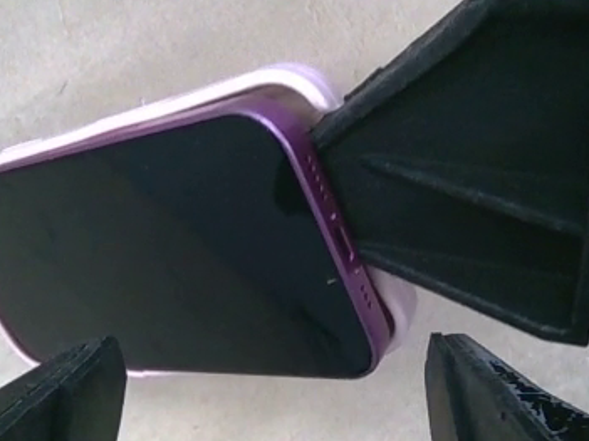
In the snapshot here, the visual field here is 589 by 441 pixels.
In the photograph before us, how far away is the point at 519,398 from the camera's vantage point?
0.103m

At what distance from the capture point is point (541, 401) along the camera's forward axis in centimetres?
10.2

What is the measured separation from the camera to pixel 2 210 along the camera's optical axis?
0.203 meters

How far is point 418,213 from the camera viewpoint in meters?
0.147

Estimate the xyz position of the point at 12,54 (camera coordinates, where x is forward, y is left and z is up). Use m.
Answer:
(0.261, 0.101, 0.059)

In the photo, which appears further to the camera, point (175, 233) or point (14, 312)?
point (14, 312)

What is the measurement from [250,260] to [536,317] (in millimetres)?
63

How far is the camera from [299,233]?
0.153 m

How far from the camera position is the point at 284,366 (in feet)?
0.572

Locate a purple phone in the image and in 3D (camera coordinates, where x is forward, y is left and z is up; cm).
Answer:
[163, 249], at (17.5, 3.1, -0.7)

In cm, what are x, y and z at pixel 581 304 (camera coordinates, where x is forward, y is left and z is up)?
(12.5, -5.1, -1.5)

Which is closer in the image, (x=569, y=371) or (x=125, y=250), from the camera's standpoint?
(x=125, y=250)

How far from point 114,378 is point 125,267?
42mm

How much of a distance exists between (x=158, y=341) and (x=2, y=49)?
135mm

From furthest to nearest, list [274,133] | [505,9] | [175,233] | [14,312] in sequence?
[14,312], [175,233], [274,133], [505,9]

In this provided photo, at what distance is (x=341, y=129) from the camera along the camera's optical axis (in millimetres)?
145

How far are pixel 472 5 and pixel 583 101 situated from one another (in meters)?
0.025

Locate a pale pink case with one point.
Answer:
(284, 79)

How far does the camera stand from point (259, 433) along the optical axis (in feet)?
0.843
